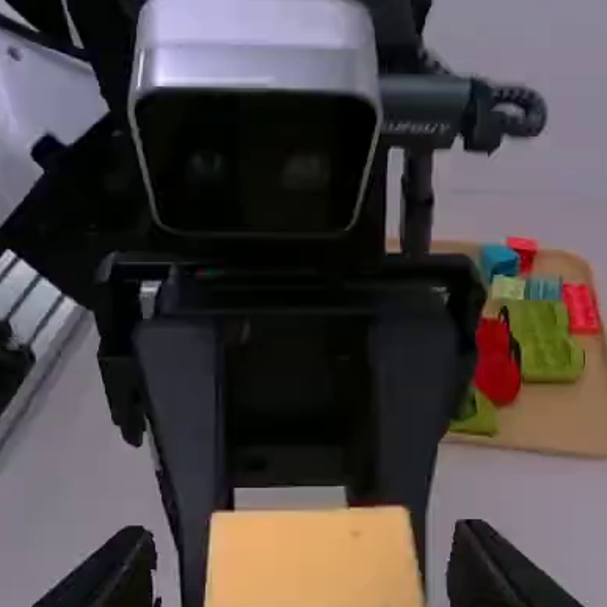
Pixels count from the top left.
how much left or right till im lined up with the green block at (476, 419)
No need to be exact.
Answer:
right by 14 cm
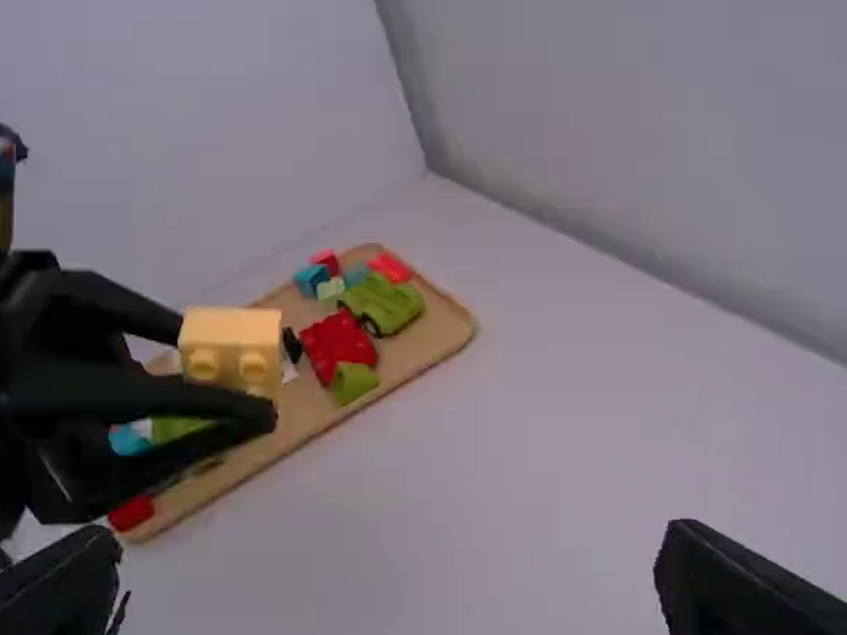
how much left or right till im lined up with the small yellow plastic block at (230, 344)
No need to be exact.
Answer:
left by 5 cm
